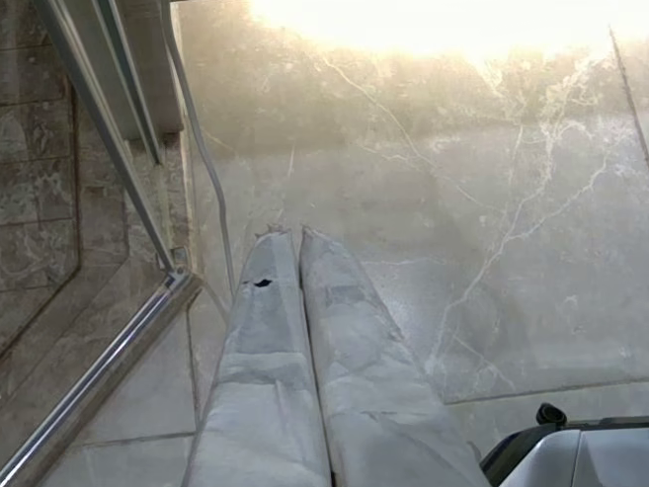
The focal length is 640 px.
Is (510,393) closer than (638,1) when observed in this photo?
Yes

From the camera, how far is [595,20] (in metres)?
0.901

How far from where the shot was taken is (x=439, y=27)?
0.871 meters

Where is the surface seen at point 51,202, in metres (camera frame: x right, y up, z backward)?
(-0.322, 0.048, -0.718)

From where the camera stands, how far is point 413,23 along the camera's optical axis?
0.869 meters

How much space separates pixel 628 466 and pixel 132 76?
1.641 feet

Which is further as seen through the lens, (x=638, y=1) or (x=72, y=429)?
(x=638, y=1)

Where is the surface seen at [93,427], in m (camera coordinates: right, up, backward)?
(-0.253, -0.201, -0.656)

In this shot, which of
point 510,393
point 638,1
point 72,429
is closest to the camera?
point 72,429

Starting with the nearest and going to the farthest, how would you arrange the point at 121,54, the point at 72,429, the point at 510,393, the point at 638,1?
1. the point at 121,54
2. the point at 72,429
3. the point at 510,393
4. the point at 638,1

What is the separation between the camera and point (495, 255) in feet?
2.567

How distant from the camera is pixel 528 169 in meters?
0.823

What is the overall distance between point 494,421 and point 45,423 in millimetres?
487

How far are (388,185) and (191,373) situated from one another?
32.7cm

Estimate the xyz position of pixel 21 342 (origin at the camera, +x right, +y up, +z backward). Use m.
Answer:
(-0.335, -0.109, -0.659)

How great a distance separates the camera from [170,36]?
53.4 centimetres

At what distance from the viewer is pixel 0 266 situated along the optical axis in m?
0.682

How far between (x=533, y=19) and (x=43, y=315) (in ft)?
2.374

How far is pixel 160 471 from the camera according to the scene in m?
0.654

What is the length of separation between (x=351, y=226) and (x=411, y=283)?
0.315ft

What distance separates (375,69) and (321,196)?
188 mm

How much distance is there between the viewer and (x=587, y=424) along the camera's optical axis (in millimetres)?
468

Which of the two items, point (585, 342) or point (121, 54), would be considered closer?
point (121, 54)
